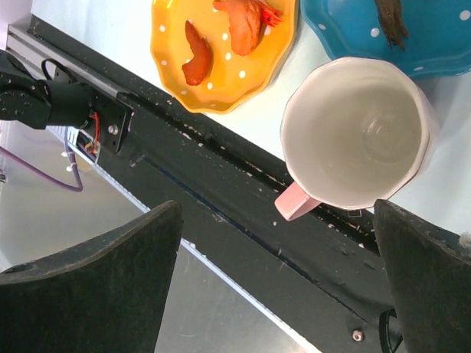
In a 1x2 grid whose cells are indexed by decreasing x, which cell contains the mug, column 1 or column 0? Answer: column 0
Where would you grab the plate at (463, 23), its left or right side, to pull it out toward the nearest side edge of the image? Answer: right
